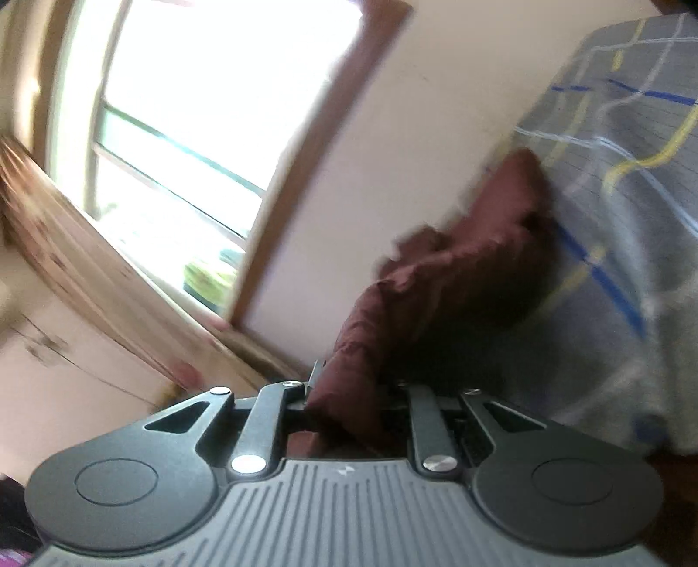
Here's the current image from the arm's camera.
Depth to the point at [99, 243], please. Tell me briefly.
Approximately 885 mm.
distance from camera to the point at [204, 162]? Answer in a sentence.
I'd estimate 900 mm.
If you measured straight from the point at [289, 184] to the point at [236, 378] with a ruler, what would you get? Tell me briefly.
About 649 mm.
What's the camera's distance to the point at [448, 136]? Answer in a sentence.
It's 622 mm away.
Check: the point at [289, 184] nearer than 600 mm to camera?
No.
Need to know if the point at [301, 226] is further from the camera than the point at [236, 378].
No.
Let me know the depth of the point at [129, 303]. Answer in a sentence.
I'd estimate 903 mm.
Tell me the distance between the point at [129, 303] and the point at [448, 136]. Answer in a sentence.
It's about 1030 mm.
